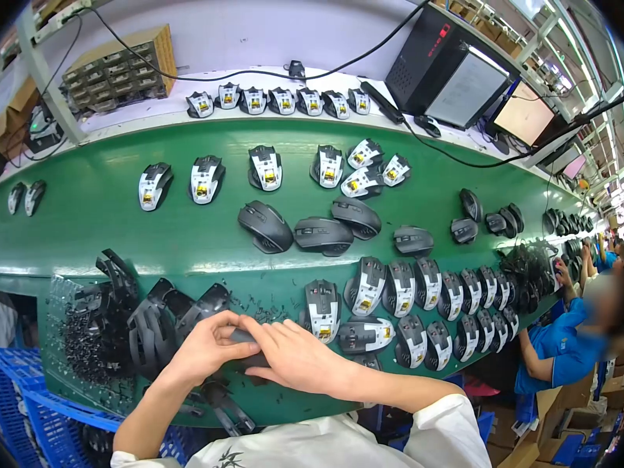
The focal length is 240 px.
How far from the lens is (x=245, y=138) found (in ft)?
1.804

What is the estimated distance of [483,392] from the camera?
30.52 inches

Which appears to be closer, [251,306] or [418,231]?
[251,306]

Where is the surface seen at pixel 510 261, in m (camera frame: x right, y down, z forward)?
(0.647, 0.078, 0.575)

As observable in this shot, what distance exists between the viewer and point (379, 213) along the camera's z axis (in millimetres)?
548

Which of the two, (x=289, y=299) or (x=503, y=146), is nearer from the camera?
(x=289, y=299)

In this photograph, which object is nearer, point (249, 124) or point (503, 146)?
point (249, 124)

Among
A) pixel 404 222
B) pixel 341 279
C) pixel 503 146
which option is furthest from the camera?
pixel 503 146

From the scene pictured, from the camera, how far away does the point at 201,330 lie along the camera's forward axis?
0.270 metres

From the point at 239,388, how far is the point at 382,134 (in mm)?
721

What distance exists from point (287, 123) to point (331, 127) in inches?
4.78

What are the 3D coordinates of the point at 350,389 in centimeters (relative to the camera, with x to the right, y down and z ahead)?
(5.0, 19.8, 25.8)

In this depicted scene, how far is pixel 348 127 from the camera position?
640 millimetres

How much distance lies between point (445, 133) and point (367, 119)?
354 mm

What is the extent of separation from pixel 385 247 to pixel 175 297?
1.407ft

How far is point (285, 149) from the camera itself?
556 millimetres

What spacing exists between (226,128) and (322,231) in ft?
1.231

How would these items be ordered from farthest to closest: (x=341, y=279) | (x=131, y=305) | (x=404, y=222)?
1. (x=404, y=222)
2. (x=341, y=279)
3. (x=131, y=305)

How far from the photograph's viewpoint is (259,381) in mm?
355

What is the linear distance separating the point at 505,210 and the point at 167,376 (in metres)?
1.019

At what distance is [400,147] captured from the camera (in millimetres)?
646

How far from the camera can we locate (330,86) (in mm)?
657

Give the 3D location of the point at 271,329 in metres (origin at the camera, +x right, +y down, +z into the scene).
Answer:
(-0.054, 0.126, 0.298)
